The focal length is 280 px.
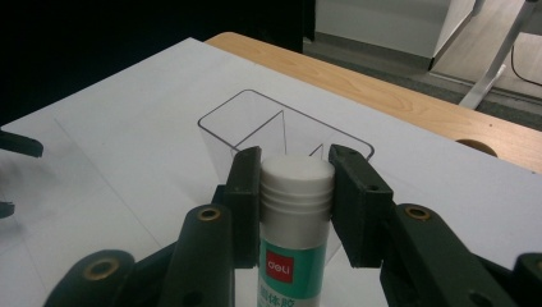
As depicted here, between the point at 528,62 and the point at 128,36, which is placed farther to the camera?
the point at 528,62

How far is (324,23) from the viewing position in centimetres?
179.2

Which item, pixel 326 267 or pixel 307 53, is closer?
pixel 326 267

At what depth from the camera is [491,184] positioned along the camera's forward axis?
0.276m

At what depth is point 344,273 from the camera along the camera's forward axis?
23.0cm

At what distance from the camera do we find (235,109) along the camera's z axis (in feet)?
0.793

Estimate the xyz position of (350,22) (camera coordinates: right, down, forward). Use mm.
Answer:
(488, -795, 1681)

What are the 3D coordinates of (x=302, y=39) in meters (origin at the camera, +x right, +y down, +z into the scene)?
(0.155, -0.556, 1.352)

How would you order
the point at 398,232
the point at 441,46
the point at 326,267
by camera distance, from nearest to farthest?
1. the point at 398,232
2. the point at 326,267
3. the point at 441,46

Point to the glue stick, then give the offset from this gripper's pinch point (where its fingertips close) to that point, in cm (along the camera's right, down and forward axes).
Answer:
(295, 220), offset (-0.1, 1.5, -2.4)

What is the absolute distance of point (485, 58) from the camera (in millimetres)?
1645

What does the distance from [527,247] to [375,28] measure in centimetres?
165.8

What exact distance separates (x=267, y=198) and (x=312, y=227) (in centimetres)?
1.7

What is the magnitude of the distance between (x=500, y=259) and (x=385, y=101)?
0.812ft

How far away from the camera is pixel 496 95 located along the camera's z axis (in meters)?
1.423

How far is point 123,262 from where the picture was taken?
0.058 m

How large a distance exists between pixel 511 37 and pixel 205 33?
4.823 ft

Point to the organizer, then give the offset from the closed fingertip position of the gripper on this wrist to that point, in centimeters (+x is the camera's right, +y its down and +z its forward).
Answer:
(281, 131), offset (0.1, -2.6, 13.0)

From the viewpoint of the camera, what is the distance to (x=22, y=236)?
0.925ft
